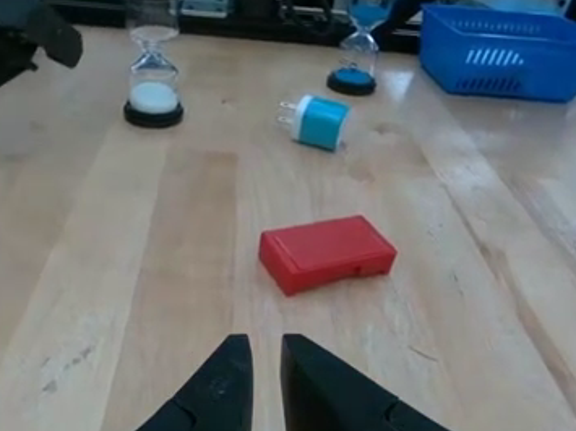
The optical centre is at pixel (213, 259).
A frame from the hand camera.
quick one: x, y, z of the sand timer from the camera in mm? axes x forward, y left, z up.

376, 43, 152

